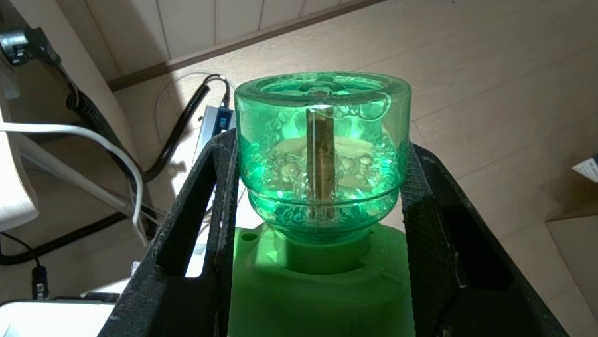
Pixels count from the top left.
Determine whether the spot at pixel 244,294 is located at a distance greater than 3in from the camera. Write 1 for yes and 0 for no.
1

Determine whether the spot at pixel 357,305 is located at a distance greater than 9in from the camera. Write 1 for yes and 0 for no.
0

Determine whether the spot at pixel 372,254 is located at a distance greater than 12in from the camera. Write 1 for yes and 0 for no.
0

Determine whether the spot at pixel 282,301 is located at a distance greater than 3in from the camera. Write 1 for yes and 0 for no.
1

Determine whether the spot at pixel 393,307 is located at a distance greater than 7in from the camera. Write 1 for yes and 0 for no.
0

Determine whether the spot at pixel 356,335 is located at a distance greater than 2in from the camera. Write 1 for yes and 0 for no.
1

